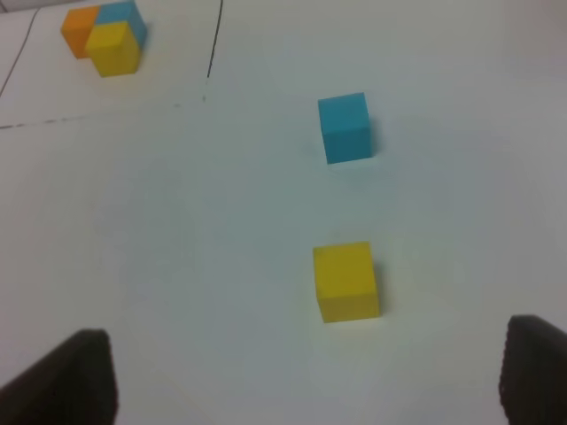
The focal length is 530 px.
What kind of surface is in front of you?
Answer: It is a smooth, pale whitish-grey surface with a few thin dark lines on it.
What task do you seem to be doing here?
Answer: Possibly sorting or stacking coloured blocks
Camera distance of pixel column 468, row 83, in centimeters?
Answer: 48.3 centimetres
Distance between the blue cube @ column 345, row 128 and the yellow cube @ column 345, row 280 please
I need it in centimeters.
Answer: 13.4 centimetres
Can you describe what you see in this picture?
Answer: A blue block and a yellow block sit apart on a pale surface, with orange, blue and yellow blocks grouped at the top left and dark, blurry shapes at the two lower edges.
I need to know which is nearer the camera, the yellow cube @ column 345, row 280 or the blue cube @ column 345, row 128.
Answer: the yellow cube
